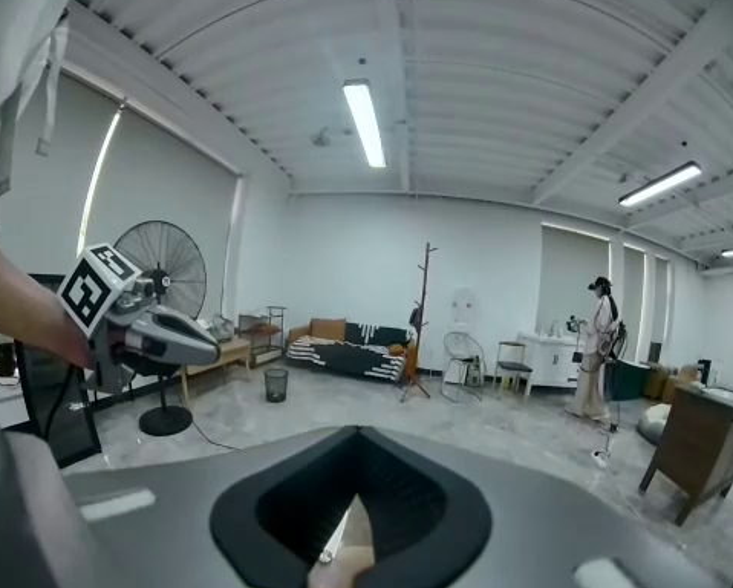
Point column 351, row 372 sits 3.137 meters from the camera.
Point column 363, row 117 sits 1.692 meters from the camera.
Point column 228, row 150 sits 2.299 meters from the camera.
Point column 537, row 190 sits 2.808 meters from the camera.
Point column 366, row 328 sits 3.488 meters from the camera.
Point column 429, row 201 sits 3.428 meters from the camera.
